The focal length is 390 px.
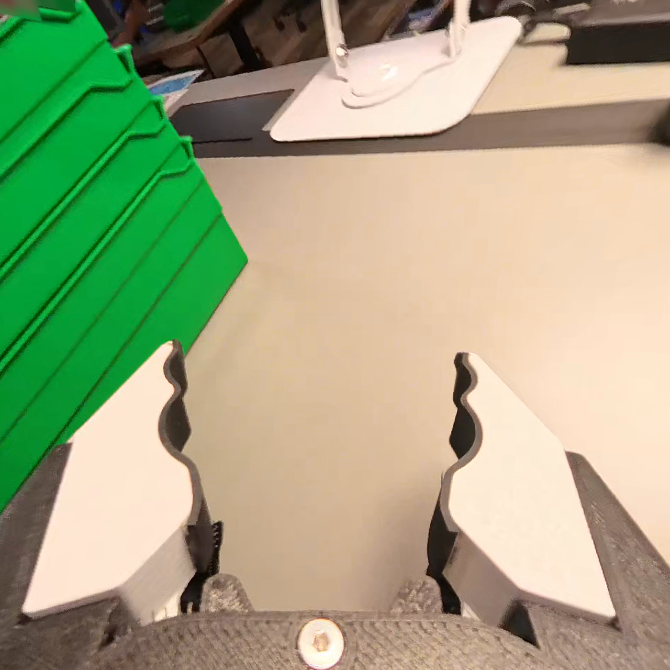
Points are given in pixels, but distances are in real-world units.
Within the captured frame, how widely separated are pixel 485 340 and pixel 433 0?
7.449ft

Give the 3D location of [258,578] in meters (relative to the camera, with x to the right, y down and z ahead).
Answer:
(-0.039, 0.124, 0.182)

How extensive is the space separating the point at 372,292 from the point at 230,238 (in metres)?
0.130

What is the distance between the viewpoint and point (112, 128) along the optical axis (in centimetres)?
23.1

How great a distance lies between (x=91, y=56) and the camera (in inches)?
8.56

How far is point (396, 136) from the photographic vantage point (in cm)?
37.4

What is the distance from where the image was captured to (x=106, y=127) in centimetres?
22.8

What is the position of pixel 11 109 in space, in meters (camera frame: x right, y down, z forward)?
(-0.153, -0.105, 0.191)

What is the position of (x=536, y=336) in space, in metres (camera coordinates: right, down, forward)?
(0.107, 0.002, 0.210)

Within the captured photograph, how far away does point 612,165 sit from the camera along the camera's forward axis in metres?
0.262

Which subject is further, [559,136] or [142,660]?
[559,136]

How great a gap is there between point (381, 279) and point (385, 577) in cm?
18.6

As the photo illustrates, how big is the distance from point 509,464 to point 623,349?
0.489 ft

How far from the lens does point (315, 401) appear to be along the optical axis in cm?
23.5

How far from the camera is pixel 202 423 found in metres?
0.257

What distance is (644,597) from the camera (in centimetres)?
5.8

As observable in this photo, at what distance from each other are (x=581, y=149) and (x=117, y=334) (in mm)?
333

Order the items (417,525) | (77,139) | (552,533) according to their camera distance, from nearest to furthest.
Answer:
(552,533) < (417,525) < (77,139)

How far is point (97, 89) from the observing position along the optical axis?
0.726 ft

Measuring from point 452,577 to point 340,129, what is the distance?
42.4 cm

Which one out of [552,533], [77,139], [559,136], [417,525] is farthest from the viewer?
[559,136]

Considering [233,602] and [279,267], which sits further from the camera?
[279,267]
